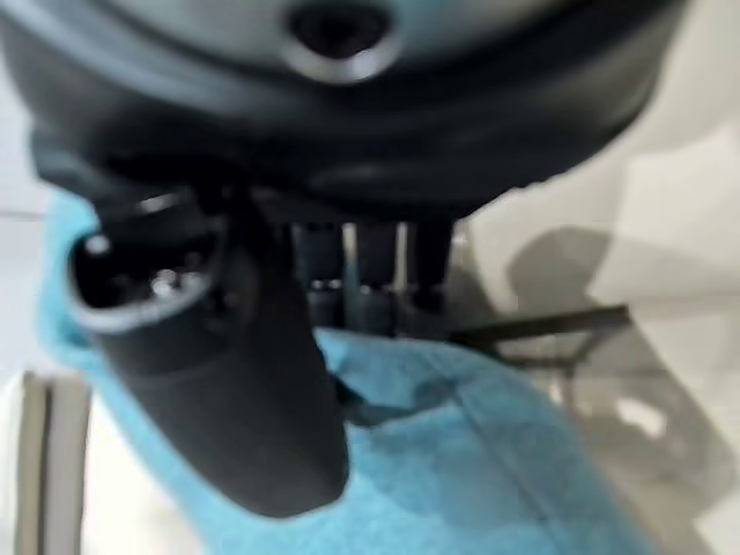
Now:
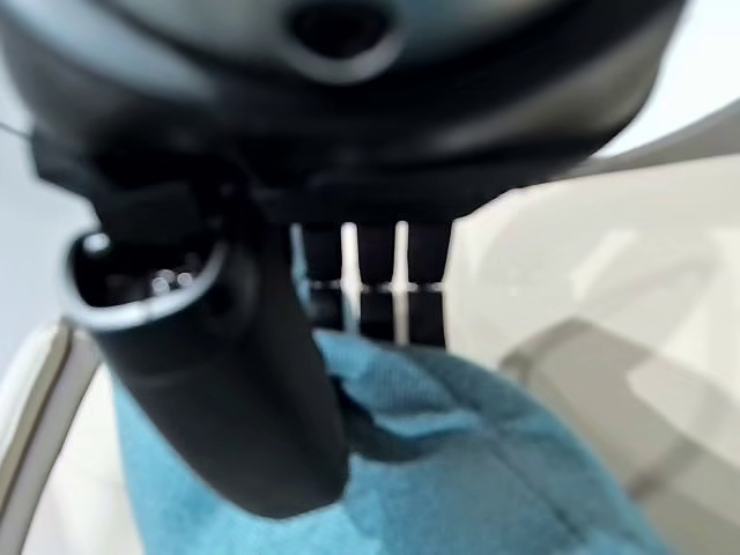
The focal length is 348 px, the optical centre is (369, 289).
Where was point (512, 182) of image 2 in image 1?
on the gripper
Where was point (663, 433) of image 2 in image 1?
out of view
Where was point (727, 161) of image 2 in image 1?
out of view
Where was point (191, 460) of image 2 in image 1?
on the gripper
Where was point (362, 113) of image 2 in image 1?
on the gripper
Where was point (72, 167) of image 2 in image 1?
on the gripper
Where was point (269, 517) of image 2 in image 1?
on the gripper
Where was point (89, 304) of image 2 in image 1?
on the gripper
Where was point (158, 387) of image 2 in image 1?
on the gripper
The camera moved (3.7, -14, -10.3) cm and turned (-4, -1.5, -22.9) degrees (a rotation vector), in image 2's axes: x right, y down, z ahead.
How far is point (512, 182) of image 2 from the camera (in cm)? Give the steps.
In image 1: it moves with the camera, so can't triangulate
Estimated depth ≈ 6.3 cm
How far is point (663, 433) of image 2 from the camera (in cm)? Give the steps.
In image 1: out of view, so can't triangulate
Estimated depth ≈ 16.6 cm
